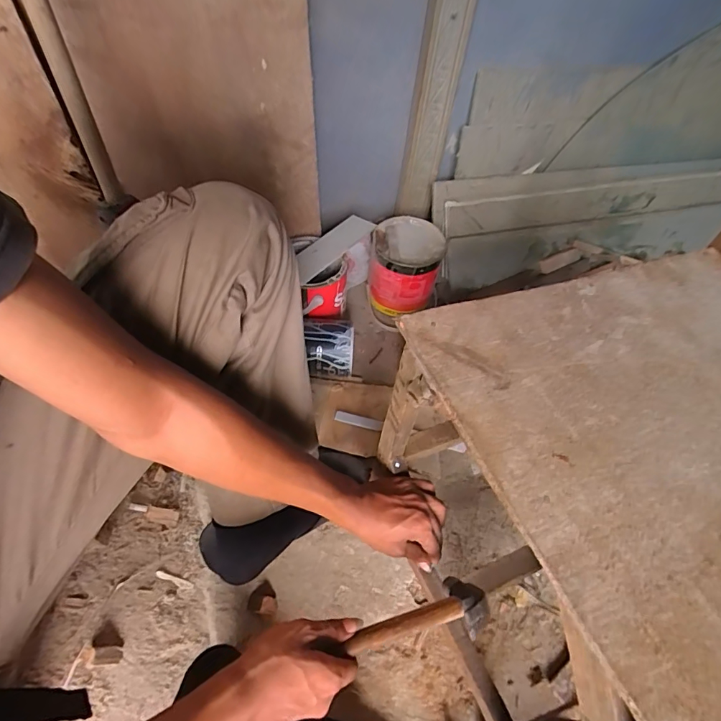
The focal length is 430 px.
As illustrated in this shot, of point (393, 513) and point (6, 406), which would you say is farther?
point (393, 513)

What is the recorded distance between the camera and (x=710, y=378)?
1.164ft

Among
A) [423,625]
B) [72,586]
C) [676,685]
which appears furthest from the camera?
[72,586]

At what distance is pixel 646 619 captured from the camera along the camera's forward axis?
0.778 feet

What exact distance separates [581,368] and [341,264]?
541 millimetres

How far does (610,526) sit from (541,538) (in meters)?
0.05

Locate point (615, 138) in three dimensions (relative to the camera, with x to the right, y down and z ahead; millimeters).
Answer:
(605, -526, 1011)

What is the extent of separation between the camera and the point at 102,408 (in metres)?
0.29

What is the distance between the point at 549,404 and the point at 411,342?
115mm

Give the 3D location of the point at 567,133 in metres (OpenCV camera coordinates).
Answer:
(0.472, -0.518, 0.970)

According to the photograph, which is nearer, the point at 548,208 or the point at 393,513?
the point at 393,513

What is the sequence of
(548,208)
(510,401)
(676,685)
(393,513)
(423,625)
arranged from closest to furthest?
(676,685)
(510,401)
(423,625)
(393,513)
(548,208)

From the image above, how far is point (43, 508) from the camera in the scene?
33.0cm

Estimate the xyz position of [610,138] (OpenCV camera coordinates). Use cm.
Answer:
(59.4, -52.5, 100.9)

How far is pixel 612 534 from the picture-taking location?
0.27 metres

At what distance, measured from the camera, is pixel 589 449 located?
11.89 inches

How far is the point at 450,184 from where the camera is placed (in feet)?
3.01

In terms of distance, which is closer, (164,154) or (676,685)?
(676,685)

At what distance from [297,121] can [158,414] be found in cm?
60.4

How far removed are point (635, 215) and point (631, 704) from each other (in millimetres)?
1180

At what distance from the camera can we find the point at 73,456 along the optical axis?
34.1 cm

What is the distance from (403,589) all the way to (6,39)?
2.919 feet

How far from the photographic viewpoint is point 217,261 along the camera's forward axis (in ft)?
1.17
